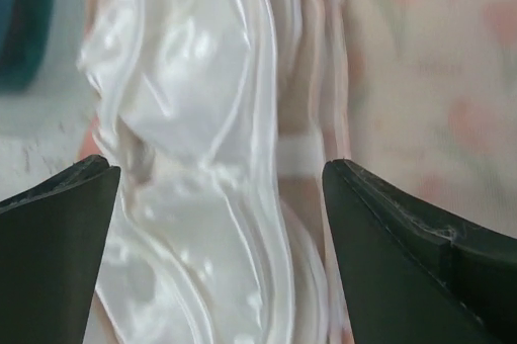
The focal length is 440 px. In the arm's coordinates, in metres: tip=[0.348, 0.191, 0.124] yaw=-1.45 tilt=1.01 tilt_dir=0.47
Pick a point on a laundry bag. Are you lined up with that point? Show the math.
Laundry bag: pixel (509, 22)
Going straight down, the gripper lands at: (318, 154)
Error right in the picture ≈ 0.095 m
Error up in the picture ≈ 0.065 m
Picture right, in the arm's axes = (cos(yaw), sin(yaw)) = (cos(-1.45), sin(-1.45)) = (0.121, -0.993)
Picture up, in the arm's axes = (-sin(yaw), cos(yaw)) = (0.993, 0.121)
Move = error right × picture right + error up × picture up = 0.095 × (0.121, -0.993) + 0.065 × (0.993, 0.121) = (0.076, -0.086) m
New position = tip + move = (0.348, 0.191) + (0.076, -0.086) = (0.424, 0.105) m
Distance to move = √(0.076² + (-0.086)²) = 0.115 m
Lined up (within 0.02 m)? 0.115 ≥ 0.02, so no
